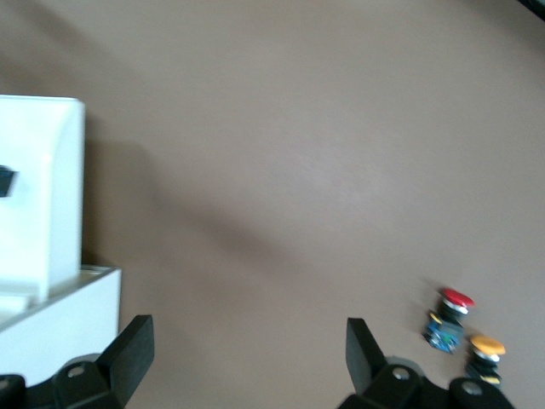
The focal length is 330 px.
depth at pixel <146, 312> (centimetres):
47.0
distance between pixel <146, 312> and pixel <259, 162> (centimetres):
26.8
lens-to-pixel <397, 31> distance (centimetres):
43.0
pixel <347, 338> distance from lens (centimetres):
14.4
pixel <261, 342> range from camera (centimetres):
47.0
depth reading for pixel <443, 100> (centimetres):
43.7
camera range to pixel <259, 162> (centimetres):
44.9
